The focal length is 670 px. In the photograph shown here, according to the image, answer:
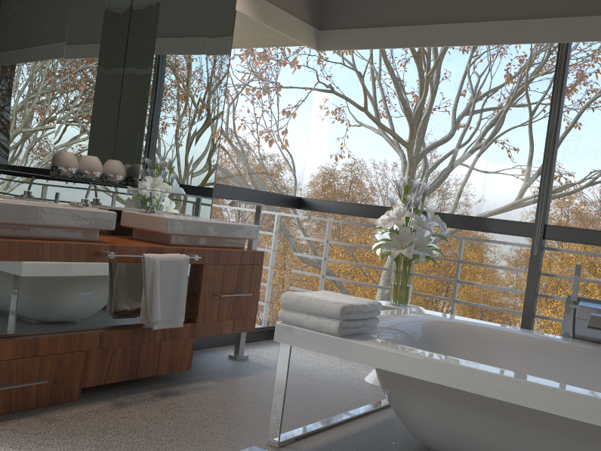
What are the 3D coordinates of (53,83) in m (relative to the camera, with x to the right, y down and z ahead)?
(-1.18, -0.68, 3.26)

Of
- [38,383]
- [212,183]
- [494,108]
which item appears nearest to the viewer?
[38,383]

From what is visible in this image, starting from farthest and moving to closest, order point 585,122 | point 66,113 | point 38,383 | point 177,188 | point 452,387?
point 585,122
point 177,188
point 66,113
point 38,383
point 452,387

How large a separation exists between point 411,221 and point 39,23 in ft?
7.16

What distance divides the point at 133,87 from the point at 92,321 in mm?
1411

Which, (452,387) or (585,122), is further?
(585,122)

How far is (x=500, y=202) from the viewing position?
603 cm

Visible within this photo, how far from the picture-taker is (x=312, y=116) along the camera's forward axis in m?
7.84

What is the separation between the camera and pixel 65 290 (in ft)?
9.74

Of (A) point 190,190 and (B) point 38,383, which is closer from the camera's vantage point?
(B) point 38,383

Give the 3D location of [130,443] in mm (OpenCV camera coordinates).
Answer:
(-648, 836, 2587)

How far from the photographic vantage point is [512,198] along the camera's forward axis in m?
5.99

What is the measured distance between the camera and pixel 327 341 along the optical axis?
2.61m

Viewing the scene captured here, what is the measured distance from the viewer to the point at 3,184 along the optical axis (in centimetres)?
313

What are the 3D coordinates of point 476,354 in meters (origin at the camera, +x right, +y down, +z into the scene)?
(0.90, 0.66, 3.38)

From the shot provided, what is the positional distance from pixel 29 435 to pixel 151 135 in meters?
1.79

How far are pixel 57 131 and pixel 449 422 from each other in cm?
245

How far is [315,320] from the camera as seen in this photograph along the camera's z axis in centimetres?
263

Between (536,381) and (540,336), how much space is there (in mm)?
1198

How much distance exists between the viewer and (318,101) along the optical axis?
309 inches

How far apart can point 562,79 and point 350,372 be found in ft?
7.29

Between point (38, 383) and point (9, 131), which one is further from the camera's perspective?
point (9, 131)

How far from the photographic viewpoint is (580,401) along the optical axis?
2066mm
